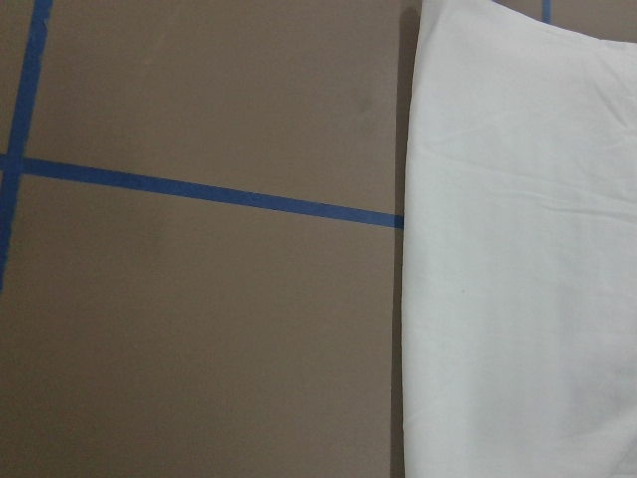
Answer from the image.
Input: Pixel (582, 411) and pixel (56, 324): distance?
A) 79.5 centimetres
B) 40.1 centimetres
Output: B
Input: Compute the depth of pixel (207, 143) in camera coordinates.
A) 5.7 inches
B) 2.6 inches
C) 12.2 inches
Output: C
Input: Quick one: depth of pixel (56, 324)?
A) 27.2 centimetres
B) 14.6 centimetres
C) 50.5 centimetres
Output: A
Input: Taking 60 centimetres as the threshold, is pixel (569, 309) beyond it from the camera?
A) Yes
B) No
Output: B
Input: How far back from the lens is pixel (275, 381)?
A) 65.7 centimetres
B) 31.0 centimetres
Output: B
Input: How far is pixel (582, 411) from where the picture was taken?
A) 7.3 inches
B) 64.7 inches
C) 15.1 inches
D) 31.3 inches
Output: C
